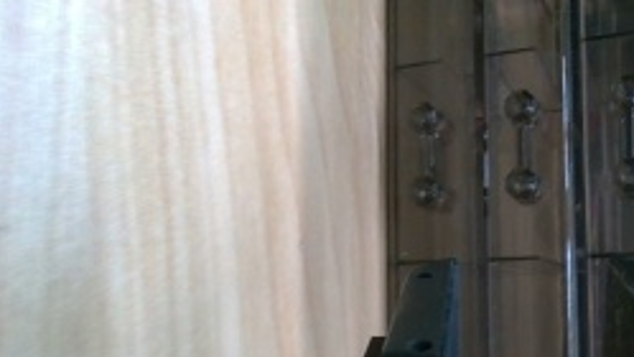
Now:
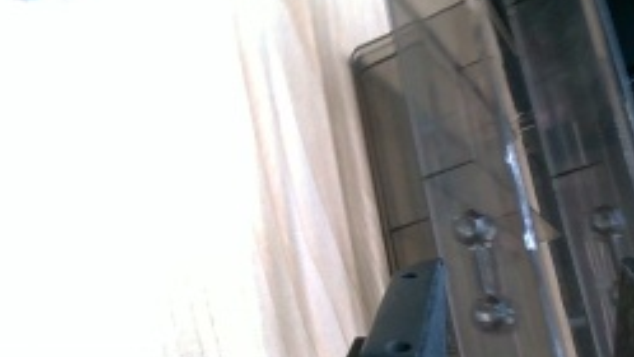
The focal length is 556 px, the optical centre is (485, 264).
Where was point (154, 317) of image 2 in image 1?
[107, 48]
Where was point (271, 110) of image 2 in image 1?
out of view
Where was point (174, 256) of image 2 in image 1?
out of view
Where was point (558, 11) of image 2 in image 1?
out of view
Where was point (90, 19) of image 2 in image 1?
out of view
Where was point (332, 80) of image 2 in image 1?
out of view
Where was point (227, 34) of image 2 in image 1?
out of view
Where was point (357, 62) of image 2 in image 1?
out of view
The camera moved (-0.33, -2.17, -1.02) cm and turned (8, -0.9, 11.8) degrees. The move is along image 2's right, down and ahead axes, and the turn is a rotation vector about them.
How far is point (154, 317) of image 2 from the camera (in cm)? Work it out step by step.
In image 1: (107, 48)
Lens distortion: small
With the camera's turn undone = (107, 48) rotated by (-8, 0.9, -11.8) degrees = (105, 210)
Parallax in y = 210 - 317 = -107 px
Pixels from centre = 210 - 264 = -54 px
Depth = (focal length * move down - pixels from centre * move ahead) / parallax = (556 * (-2.17) - (-54) * (-1.02)) / (-107) = (-1206.52 - 55.08) / (-107) = -1261.6 / (-107) = 11.8 cm
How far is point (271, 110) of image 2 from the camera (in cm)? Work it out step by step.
In image 1: out of view, so can't triangulate
Depth ~ 17.6 cm
